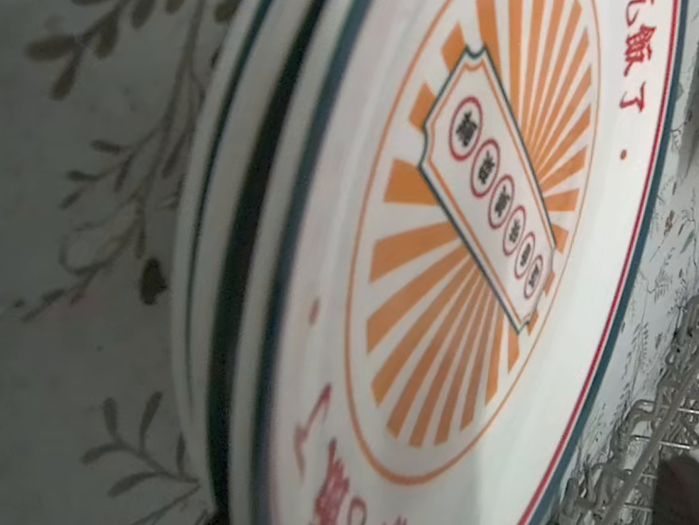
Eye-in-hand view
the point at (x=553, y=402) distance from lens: 7.5in
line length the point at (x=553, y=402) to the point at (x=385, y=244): 4.0in
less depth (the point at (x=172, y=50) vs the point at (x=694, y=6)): The point at (x=172, y=50)
